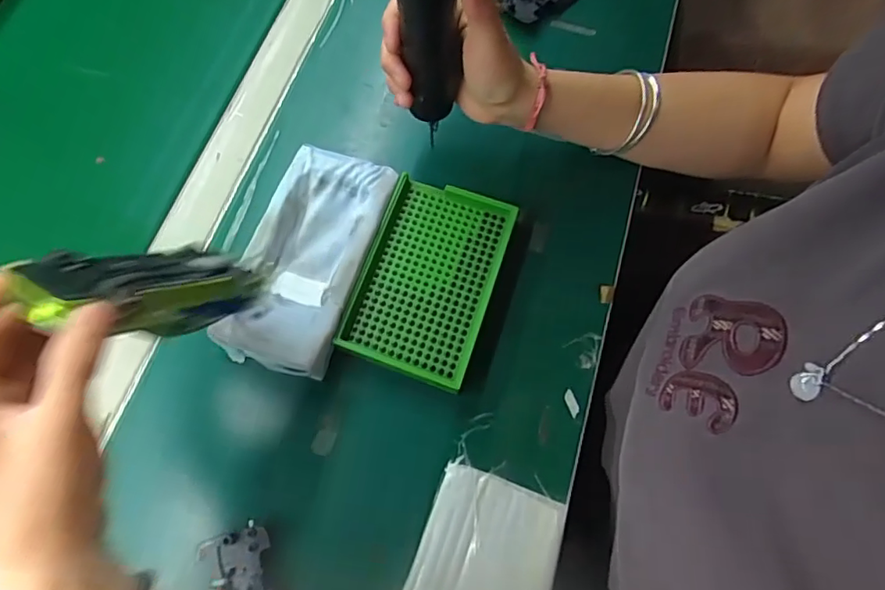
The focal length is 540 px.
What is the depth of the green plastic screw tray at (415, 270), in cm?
38.5
